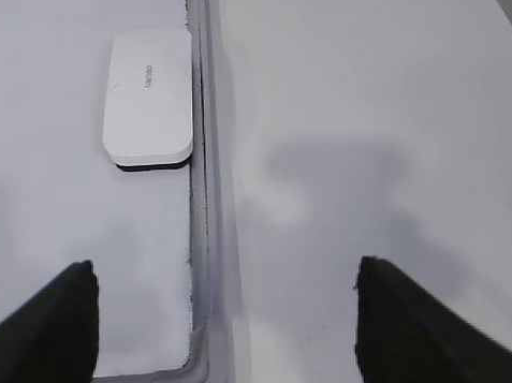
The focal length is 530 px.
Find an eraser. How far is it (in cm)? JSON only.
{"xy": [149, 99], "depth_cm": 37.7}
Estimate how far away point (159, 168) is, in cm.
36.8
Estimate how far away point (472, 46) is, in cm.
44.4
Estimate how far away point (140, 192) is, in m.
0.360
